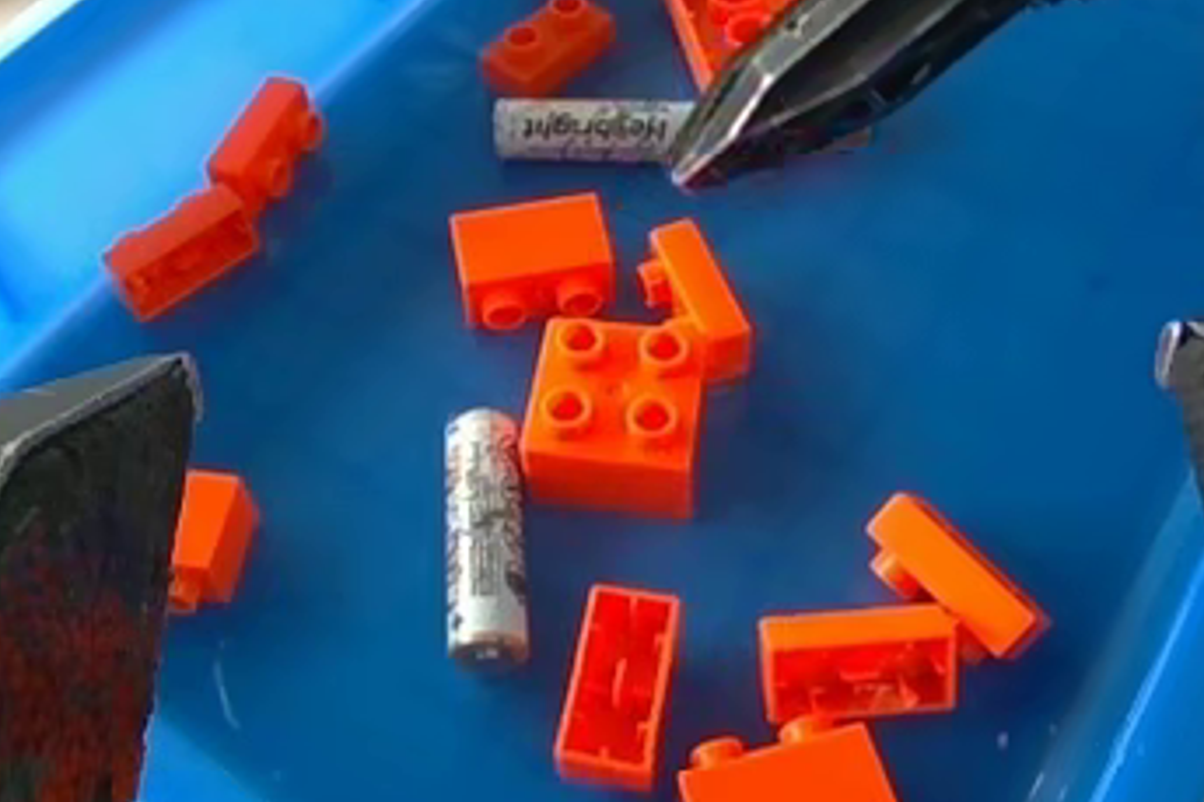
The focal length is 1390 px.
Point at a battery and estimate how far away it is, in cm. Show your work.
Location: (484, 569)
Opposite edges: (486, 411), (486, 667)
Span in the image = 667 - 411 = 256 px
Physical span ≈ 4.3 cm
Distance from the camera = focal length · physical span / span in the image = 1390 · 4.3 / 256 = 23.3 cm
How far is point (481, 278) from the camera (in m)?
0.26
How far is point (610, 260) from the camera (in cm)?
25.5
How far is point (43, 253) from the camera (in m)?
0.26
